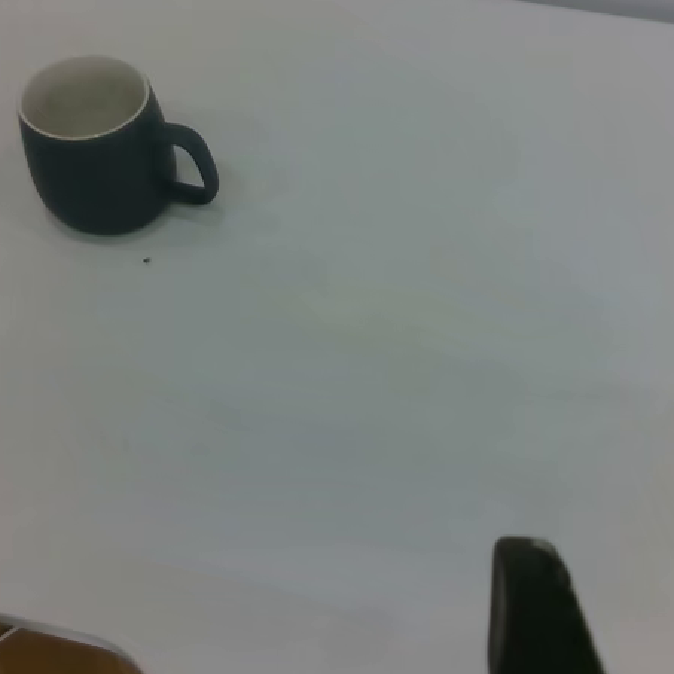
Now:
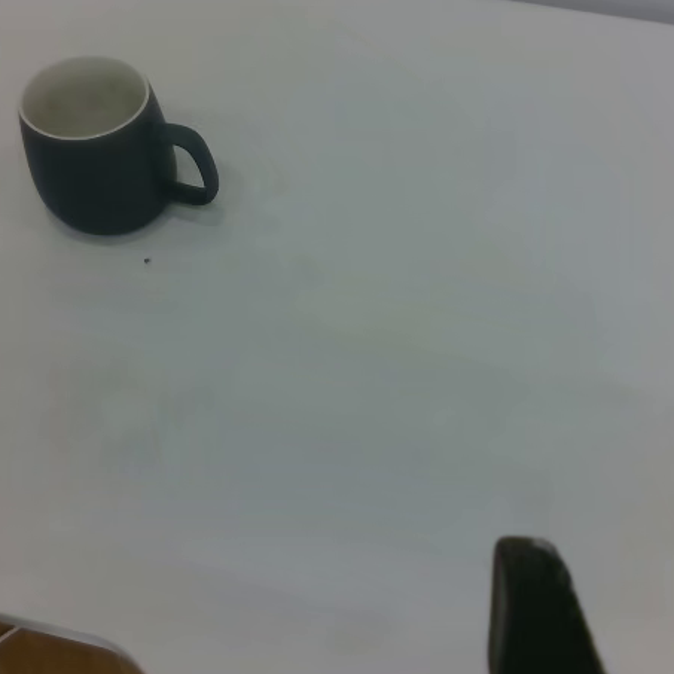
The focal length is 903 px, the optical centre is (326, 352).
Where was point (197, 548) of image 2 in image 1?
[196, 548]
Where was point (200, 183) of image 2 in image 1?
[200, 183]
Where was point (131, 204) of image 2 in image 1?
[131, 204]
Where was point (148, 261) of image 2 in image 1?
[147, 261]
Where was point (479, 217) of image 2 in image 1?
[479, 217]
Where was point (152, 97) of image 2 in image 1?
[152, 97]
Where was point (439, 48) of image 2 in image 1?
[439, 47]
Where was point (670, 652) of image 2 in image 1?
[670, 653]
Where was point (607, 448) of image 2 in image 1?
[607, 449]
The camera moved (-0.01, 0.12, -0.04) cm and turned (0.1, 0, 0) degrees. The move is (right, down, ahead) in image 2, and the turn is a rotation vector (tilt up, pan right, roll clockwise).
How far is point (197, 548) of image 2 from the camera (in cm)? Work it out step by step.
Same point in image 1: (196, 548)
Lens distortion: small
Without the rotation = (196, 548) rotated by (-0.1, 0, 0) degrees = (196, 550)
Disparity in y = 550 − 548 = 2 px, too small to triangulate
Depth by eye ≈ 48.4 cm
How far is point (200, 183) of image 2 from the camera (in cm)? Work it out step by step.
Same point in image 1: (200, 183)
Lens distortion: small
Without the rotation = (200, 183) rotated by (-0.1, 0, 0) degrees = (200, 185)
Disparity in y = 185 − 183 = 2 px, too small to triangulate
Depth by eye ≈ 61.5 cm
